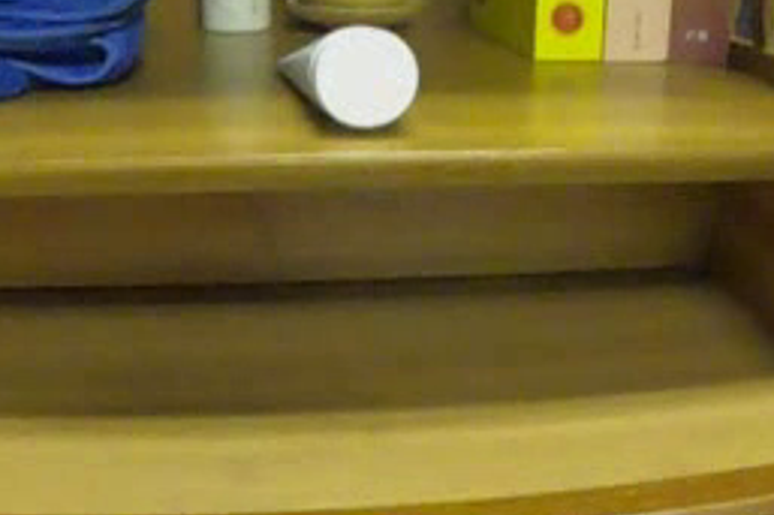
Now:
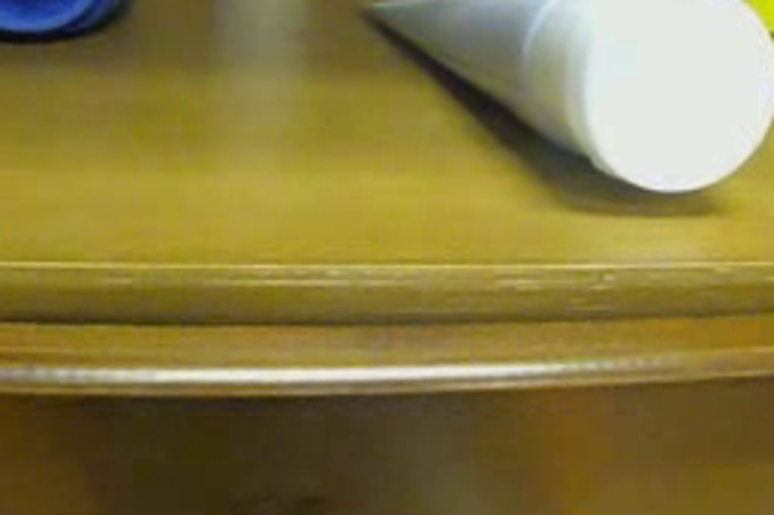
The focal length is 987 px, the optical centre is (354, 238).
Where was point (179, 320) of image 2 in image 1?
[153, 183]
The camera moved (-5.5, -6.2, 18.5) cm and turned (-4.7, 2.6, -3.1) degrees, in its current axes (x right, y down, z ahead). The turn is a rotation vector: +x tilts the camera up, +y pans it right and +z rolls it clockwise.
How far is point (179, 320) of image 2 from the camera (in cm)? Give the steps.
In image 1: (153, 183)
Lens distortion: too large to triangulate
Estimated depth ≈ 12.4 cm
